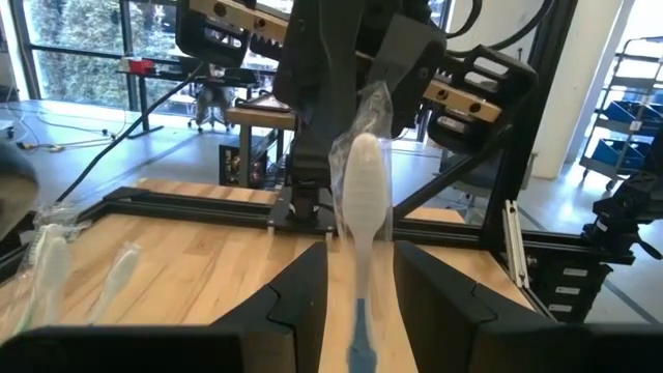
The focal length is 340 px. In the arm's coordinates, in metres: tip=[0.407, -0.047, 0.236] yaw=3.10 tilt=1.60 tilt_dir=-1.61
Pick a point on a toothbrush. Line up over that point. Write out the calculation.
Toothbrush: pixel (365, 203)
Spot straight below the gripper: (364, 248)
Gap right in the picture ≈ -0.003 m
Gap up in the picture ≈ -0.005 m (as if seen from straight overhead; perspective puts the point's pixel above the landing spot)
Picture right, in the arm's axes = (cos(yaw), sin(yaw)) = (cos(3.10), sin(3.10)) = (-0.999, 0.042)
Picture up, in the arm's axes = (-sin(yaw), cos(yaw)) = (-0.042, -0.999)
Move = gap right · picture right + gap up · picture up = -0.003 · (-0.999, 0.042) + (-0.005) · (-0.042, -0.999) = (0.003, 0.005) m
Target = tip + move = (0.407, -0.047) + (0.003, 0.005) = (0.410, -0.042) m
Distance to move = √(0.003² + 0.005²) = 0.006 m
Lined up already (within 0.02 m)? 0.006 < 0.02, so yes
